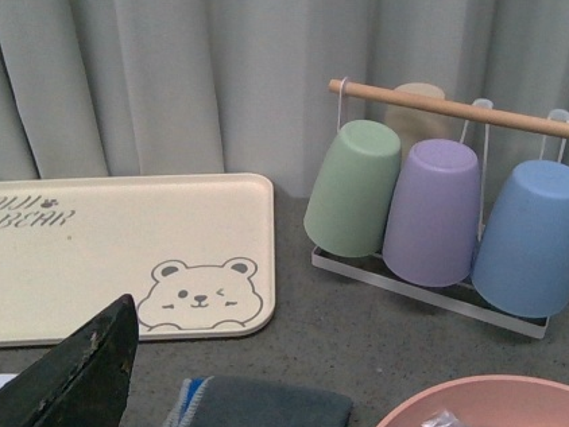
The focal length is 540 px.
How far apart are the cup rack at (486,112) and point (464,290) in real space, point to point in centimeters?
=> About 15.9cm, straight-line.
Not the pixel distance, the real one: how far is point (201,116) from point (556,239) in centimeters?
=> Around 41.1cm, point to point.
